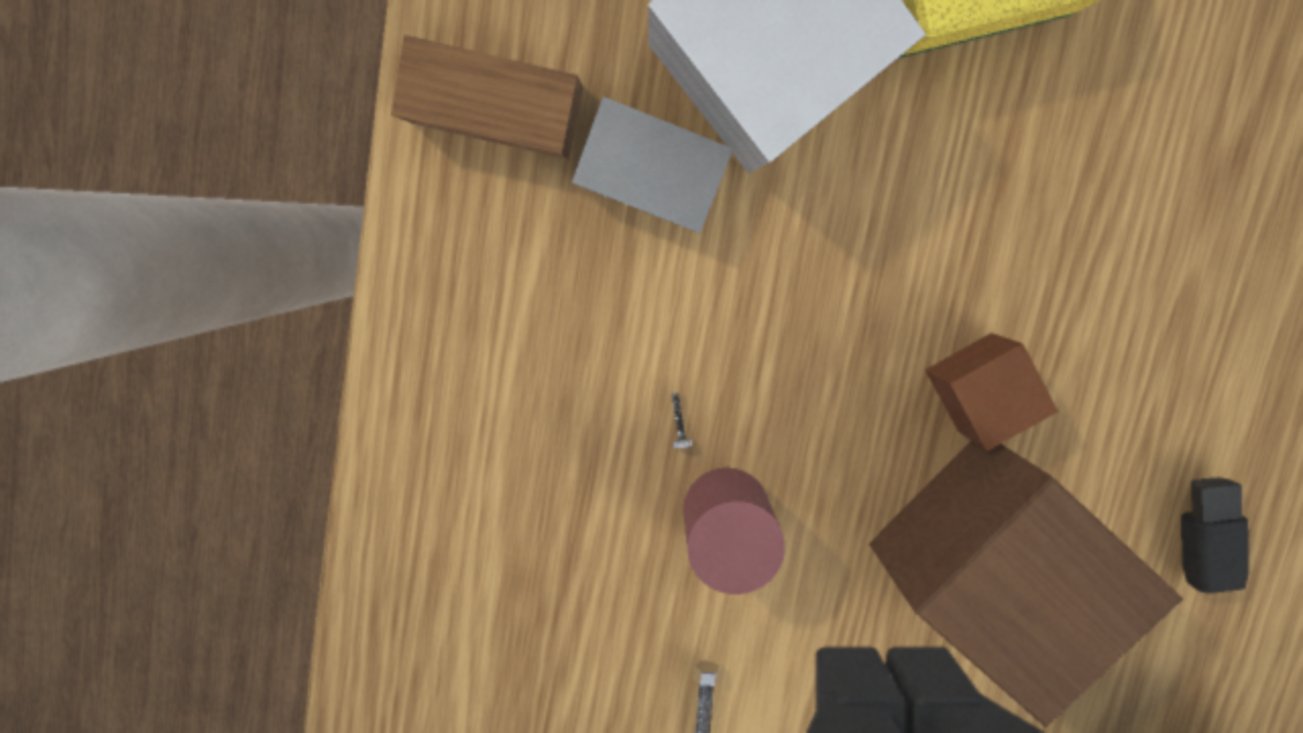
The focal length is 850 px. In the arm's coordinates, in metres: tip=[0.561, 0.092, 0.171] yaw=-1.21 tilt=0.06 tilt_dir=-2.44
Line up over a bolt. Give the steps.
Bolt: at (678, 424)
Spot straight below the gripper: (733, 385)
Gap right in the picture ~ -0.020 m
Gap up in the picture ~ -0.014 m
Picture right, in the arm's axes = (cos(yaw), sin(yaw)) = (cos(-1.21), sin(-1.21)) = (0.353, -0.936)
Picture up, in the arm's axes = (-sin(yaw), cos(yaw)) = (0.936, 0.353)
Move = gap right * picture right + gap up * picture up = -0.020 * (0.353, -0.936) + (-0.014) * (0.936, 0.353) = (-0.020, 0.014) m
New position = tip + move = (0.561, 0.092) + (-0.020, 0.014) = (0.541, 0.106) m
Distance to move = sqrt((-0.020)**2 + 0.014**2) = 0.024 m
Lined up to begin with (within 0.02 m)? 0.024 >= 0.02, so no
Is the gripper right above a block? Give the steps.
Block: at (652, 165)
Spot straight below the gripper: (733, 385)
Gap right in the picture ~ -0.029 m
Gap up in the picture ~ 0.078 m
Picture right, in the arm's axes = (cos(yaw), sin(yaw)) = (cos(-1.21), sin(-1.21)) = (0.353, -0.936)
Picture up, in the arm's axes = (-sin(yaw), cos(yaw)) = (0.936, 0.353)
Move = gap right * picture right + gap up * picture up = -0.029 * (0.353, -0.936) + 0.078 * (0.936, 0.353) = (0.063, 0.055) m
New position = tip + move = (0.561, 0.092) + (0.063, 0.055) = (0.624, 0.147) m
Distance to move = sqrt(0.063**2 + 0.055**2) = 0.084 m
Lined up (within 0.02 m)? 0.084 >= 0.02, so no
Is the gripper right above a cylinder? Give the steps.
Cylinder: at (731, 532)
Spot straight below the gripper: (733, 385)
Gap right in the picture ~ -0.004 m
Gap up in the picture ~ -0.042 m
Picture right, in the arm's axes = (cos(yaw), sin(yaw)) = (cos(-1.21), sin(-1.21)) = (0.353, -0.936)
Picture up, in the arm's axes = (-sin(yaw), cos(yaw)) = (0.936, 0.353)
Move = gap right * picture right + gap up * picture up = -0.004 * (0.353, -0.936) + (-0.042) * (0.936, 0.353) = (-0.041, -0.011) m
New position = tip + move = (0.561, 0.092) + (-0.041, -0.011) = (0.520, 0.081) m
Distance to move = sqrt((-0.041)**2 + (-0.011)**2) = 0.042 m
Lined up (within 0.02 m)? 0.042 >= 0.02, so no
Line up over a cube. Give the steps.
Cube: at (992, 389)
Spot straight below the gripper: (733, 385)
Gap right in the picture ~ 0.086 m
Gap up in the picture ~ 0.003 m
Picture right, in the arm's axes = (cos(yaw), sin(yaw)) = (cos(-1.21), sin(-1.21)) = (0.353, -0.936)
Picture up, in the arm's axes = (-sin(yaw), cos(yaw)) = (0.936, 0.353)
Move = gap right * picture right + gap up * picture up = 0.086 * (0.353, -0.936) + 0.003 * (0.936, 0.353) = (0.033, -0.079) m
New position = tip + move = (0.561, 0.092) + (0.033, -0.079) = (0.594, 0.013) m
Distance to move = sqrt(0.033**2 + (-0.079)**2) = 0.086 m
Lined up to begin with (within 0.02 m)? 0.086 >= 0.02, so no
